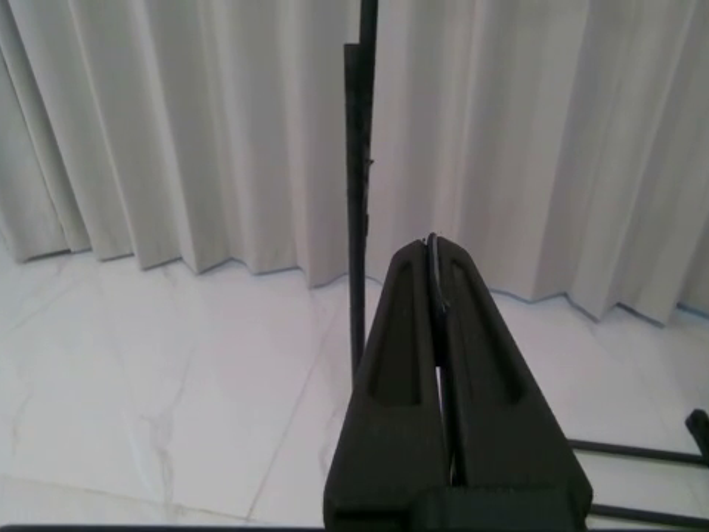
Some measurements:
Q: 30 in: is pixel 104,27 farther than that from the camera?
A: Yes
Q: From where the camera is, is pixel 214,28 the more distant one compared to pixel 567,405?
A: Yes
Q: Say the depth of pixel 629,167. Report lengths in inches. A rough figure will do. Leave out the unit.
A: 45
